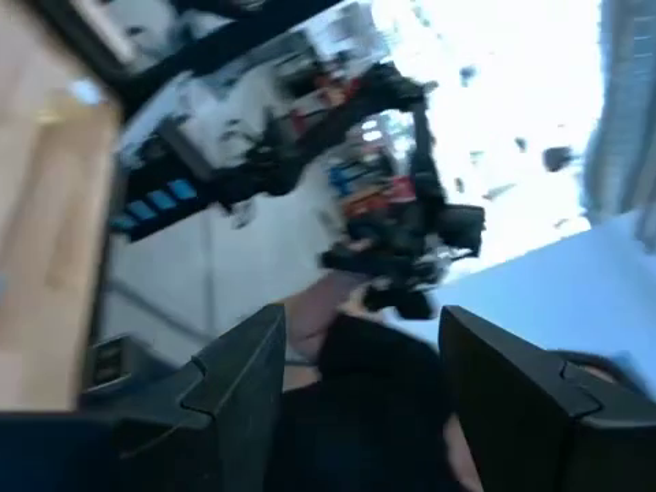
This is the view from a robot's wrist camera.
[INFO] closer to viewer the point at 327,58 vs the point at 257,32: the point at 257,32
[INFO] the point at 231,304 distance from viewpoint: 8.1 feet
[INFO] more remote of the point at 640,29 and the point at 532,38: the point at 532,38
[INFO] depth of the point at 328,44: 12.7 feet
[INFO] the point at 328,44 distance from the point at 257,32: 11.8 feet
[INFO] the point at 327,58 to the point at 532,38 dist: 5.5 feet
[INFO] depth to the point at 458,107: 12.4 feet
